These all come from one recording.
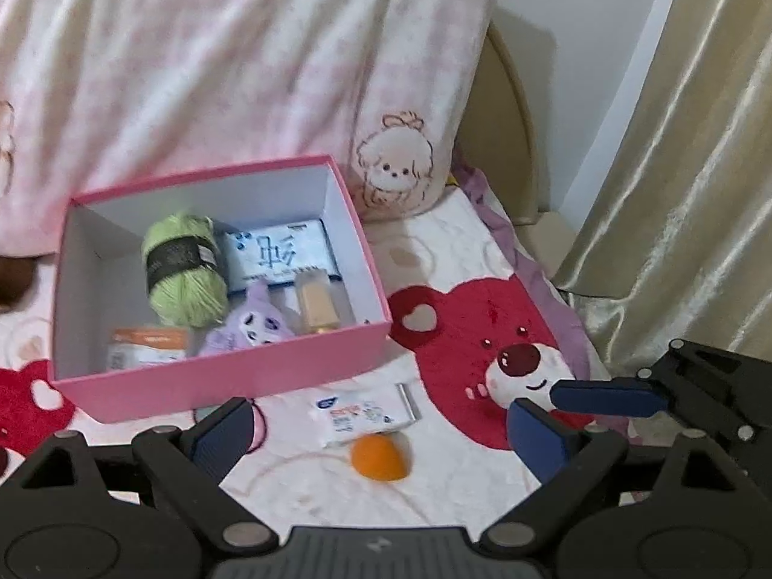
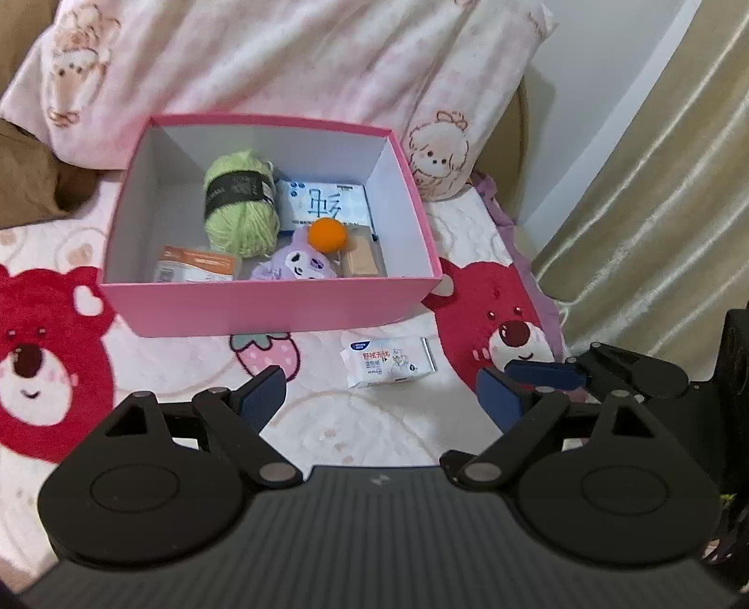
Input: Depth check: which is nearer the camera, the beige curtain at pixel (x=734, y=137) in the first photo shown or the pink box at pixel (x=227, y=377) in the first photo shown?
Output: Should be the pink box.
